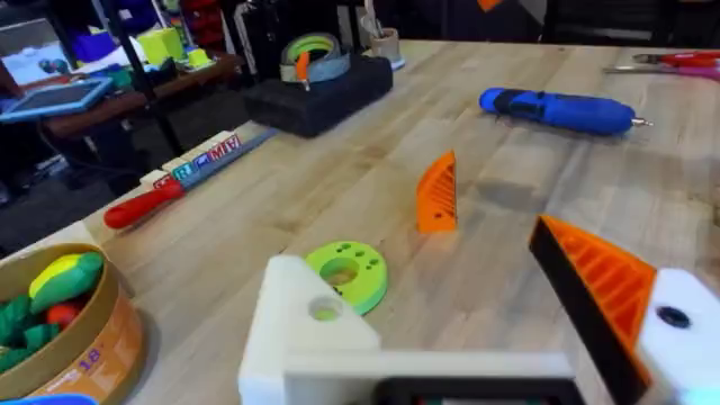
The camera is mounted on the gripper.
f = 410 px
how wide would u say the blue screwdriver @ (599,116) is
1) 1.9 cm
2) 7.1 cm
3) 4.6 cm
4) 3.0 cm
3
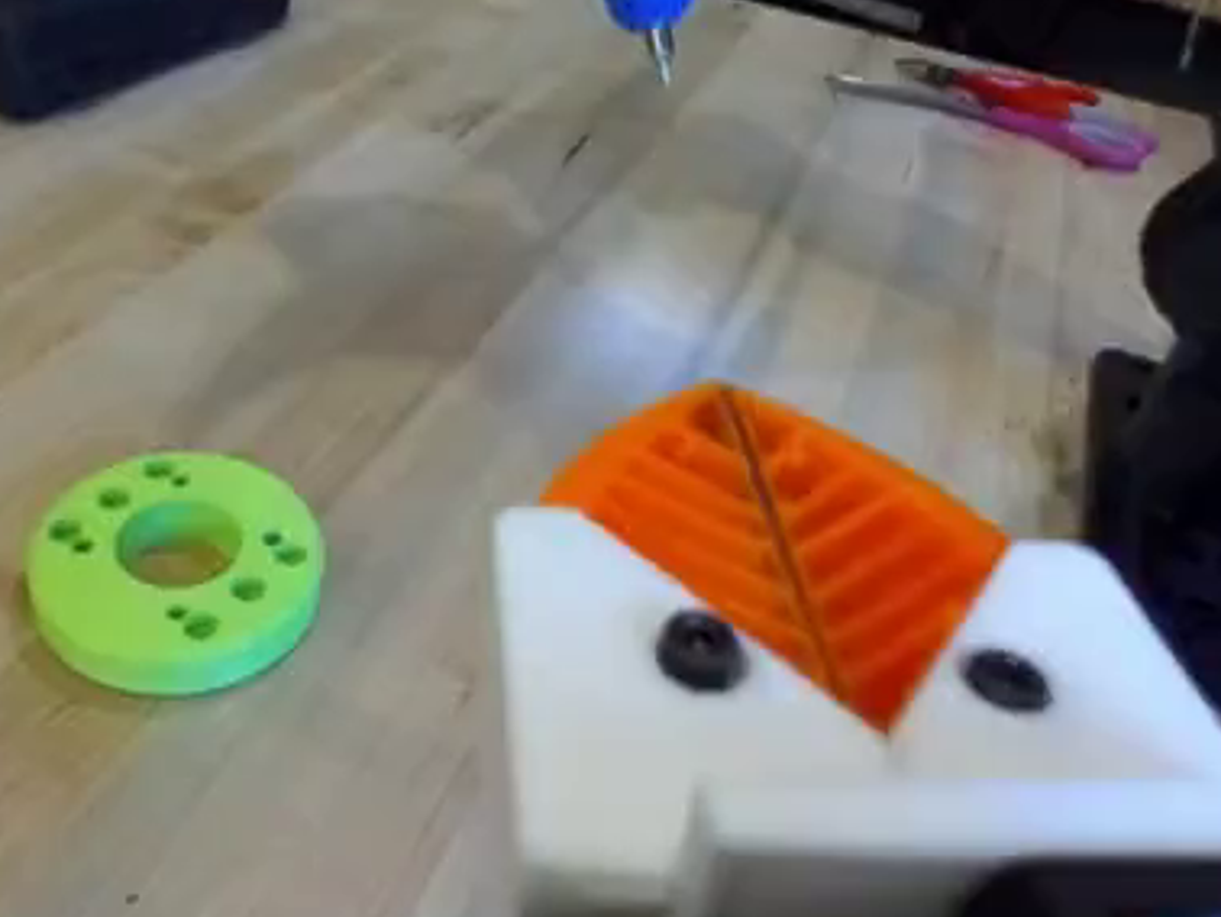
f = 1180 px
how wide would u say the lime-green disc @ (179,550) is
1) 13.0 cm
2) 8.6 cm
2
